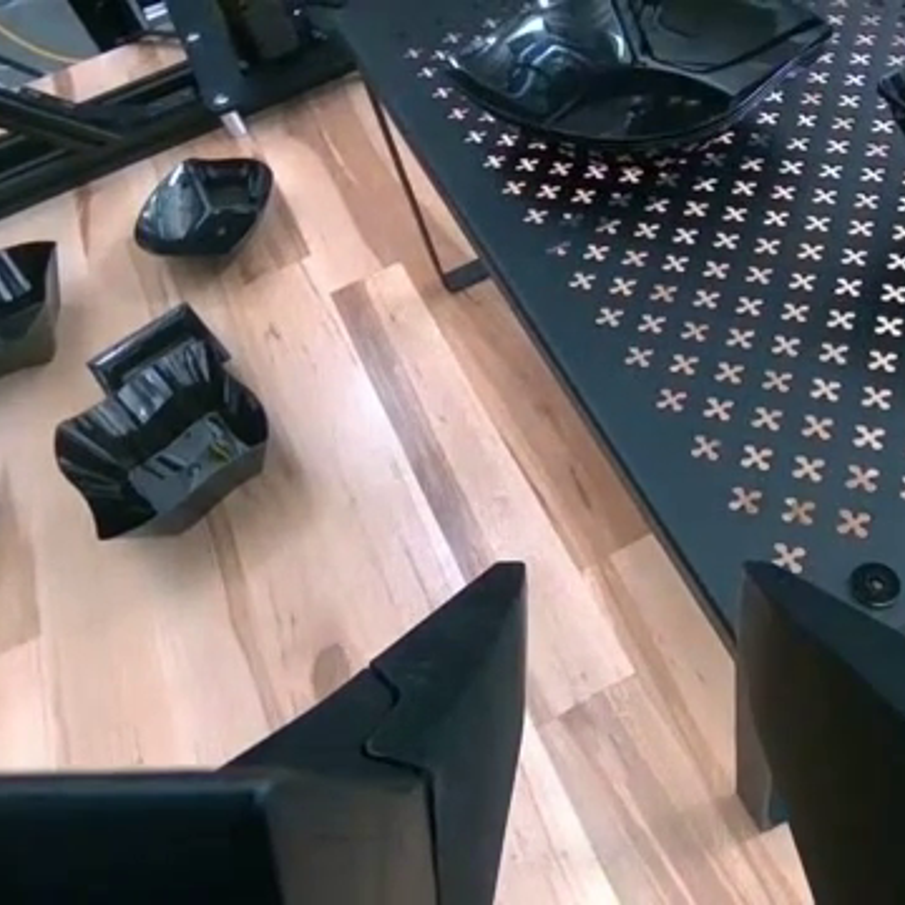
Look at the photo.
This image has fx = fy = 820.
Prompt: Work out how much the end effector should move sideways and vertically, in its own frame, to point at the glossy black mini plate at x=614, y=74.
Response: 0.003 m right; 0.076 m up

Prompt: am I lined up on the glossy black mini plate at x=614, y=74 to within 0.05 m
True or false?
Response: false

